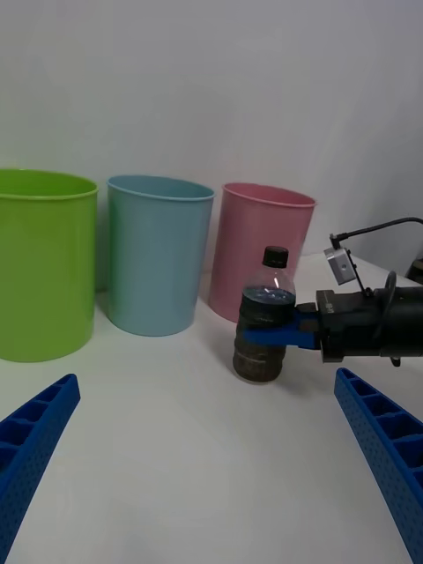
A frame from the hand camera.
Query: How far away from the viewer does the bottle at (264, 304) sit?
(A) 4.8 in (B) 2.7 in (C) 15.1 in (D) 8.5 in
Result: C
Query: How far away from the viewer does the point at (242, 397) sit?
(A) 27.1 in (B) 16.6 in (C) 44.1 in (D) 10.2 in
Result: B
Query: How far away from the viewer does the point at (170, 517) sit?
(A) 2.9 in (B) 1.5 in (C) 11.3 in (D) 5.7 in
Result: C
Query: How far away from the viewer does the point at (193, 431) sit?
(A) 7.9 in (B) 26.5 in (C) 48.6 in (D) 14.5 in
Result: D
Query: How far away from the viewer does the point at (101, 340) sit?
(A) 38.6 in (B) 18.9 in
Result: B
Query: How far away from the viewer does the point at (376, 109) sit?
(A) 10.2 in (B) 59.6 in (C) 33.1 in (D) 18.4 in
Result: C
